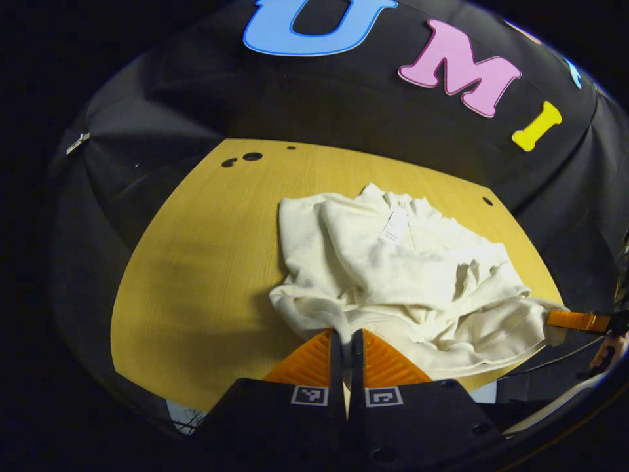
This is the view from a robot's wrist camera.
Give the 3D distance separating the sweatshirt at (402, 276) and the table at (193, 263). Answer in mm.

309 mm

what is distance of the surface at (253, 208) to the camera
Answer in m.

0.383 m

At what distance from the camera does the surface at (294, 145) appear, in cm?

58.5 cm

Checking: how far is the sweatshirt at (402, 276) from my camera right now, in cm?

25.5 cm

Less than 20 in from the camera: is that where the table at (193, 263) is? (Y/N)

Y

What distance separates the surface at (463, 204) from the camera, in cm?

52.1 cm

